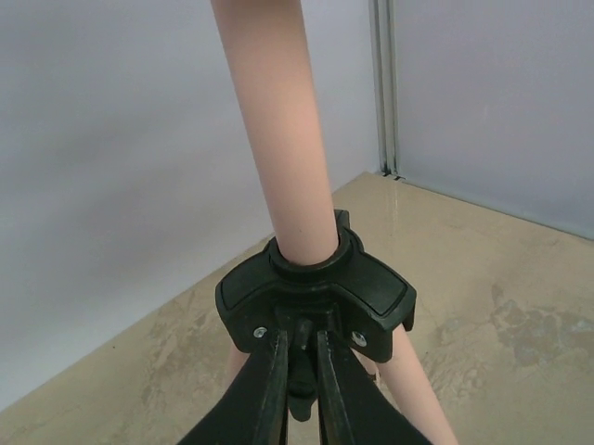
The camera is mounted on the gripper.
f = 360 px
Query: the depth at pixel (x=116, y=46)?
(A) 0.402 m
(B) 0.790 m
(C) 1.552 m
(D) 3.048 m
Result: (A)
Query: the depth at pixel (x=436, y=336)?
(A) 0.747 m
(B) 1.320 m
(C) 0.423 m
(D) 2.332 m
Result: (C)
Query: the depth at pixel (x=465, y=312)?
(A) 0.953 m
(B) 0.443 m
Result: (B)
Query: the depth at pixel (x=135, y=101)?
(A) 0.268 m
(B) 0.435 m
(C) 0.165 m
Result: (B)
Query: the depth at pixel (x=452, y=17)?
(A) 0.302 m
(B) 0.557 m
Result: (B)
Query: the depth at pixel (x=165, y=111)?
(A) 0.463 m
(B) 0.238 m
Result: (A)
